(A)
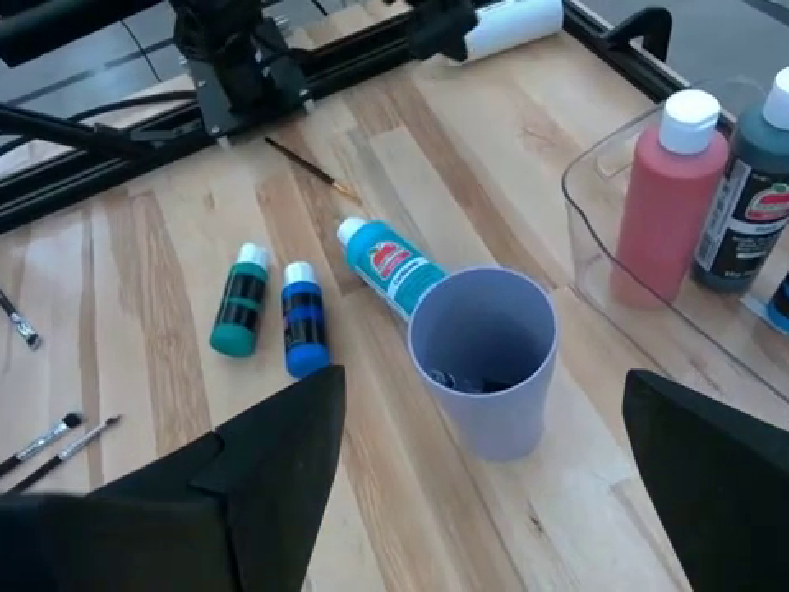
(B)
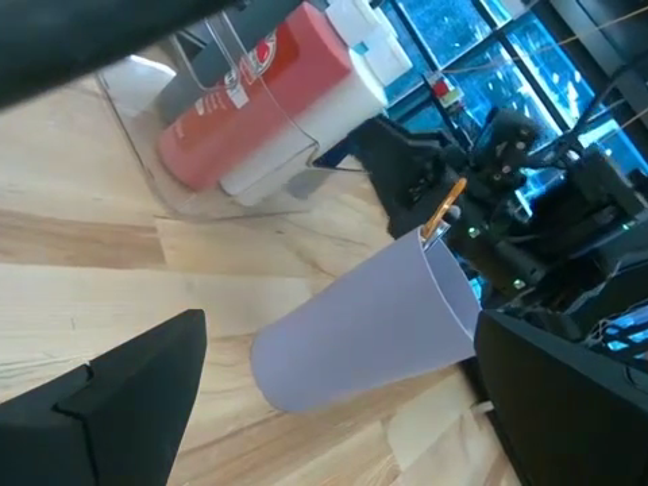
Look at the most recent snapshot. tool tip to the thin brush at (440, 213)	15.2 cm.
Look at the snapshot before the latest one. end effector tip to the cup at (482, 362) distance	24.1 cm.
